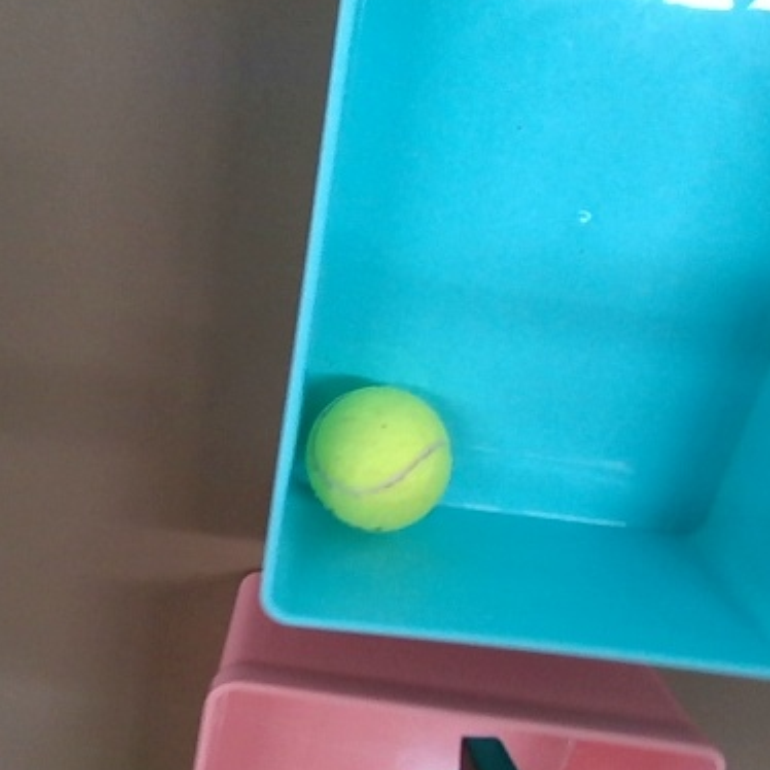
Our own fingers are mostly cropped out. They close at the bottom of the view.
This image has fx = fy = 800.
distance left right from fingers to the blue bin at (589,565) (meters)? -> 0.161 meters right
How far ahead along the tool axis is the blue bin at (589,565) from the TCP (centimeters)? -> 22.0 centimeters
